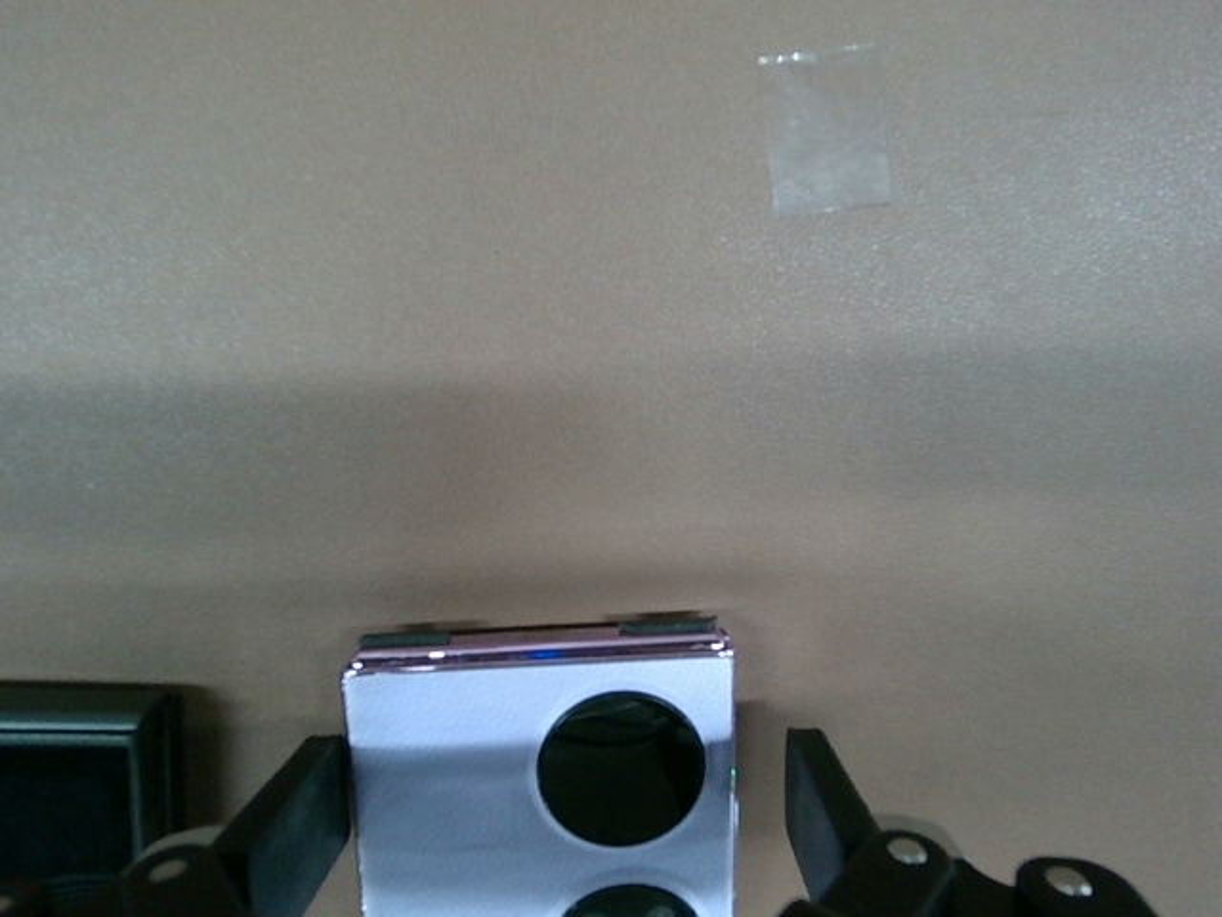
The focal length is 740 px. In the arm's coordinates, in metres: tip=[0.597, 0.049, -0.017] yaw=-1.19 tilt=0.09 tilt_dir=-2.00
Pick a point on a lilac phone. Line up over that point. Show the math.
Lilac phone: at (543, 774)
Going straight down, the gripper lands at: (570, 746)
Gap right in the picture ≈ -0.005 m
Gap up in the picture ≈ 0.006 m (measured in the arm's xy plane; from this camera angle, the point appears below the landing spot)
Picture right, in the arm's axes = (cos(yaw), sin(yaw)) = (cos(-1.19), sin(-1.19)) = (0.372, -0.928)
Picture up, in the arm's axes = (-sin(yaw), cos(yaw)) = (0.928, 0.372)
Move = gap right × picture right + gap up × picture up = -0.005 × (0.372, -0.928) + 0.006 × (0.928, 0.372) = (0.004, 0.007) m
Goal = tip + move = (0.597, 0.049) + (0.004, 0.007) = (0.601, 0.056) m
Length of the move = √(0.004² + 0.007²) = 0.008 m
Lined up before the move (within 0.02 m)? 0.008 < 0.02, so yes
